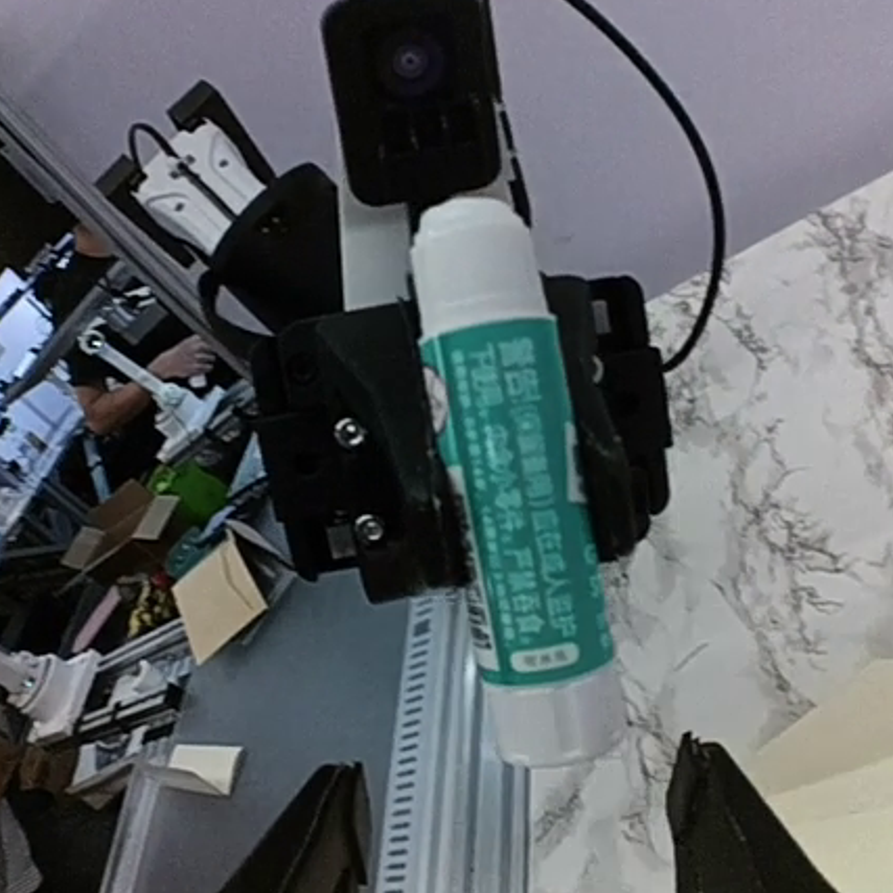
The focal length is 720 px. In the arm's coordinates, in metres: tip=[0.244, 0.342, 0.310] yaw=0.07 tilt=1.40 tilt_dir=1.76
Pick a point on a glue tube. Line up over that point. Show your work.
Glue tube: pixel (492, 354)
Spot straight below the gripper: below the image
Gap right in the image ≈ 0.027 m
Gap up in the image ≈ 0.037 m
Image right, in the arm's axes = (cos(yaw), sin(yaw)) = (cos(0.07), sin(0.07)) = (0.998, 0.070)
Image up, in the arm's axes = (-sin(yaw), cos(yaw)) = (-0.070, 0.998)
Move = gap right × image right + gap up × image up = 0.027 × (0.998, 0.070) + 0.037 × (-0.070, 0.998) = (0.024, 0.039) m
Target = tip + move = (0.244, 0.342) + (0.024, 0.039) = (0.268, 0.381) m
Length of the move = √(0.024² + 0.039²) = 0.046 m
Already lined up (within 0.02 m)? 0.046 ≥ 0.02, so no
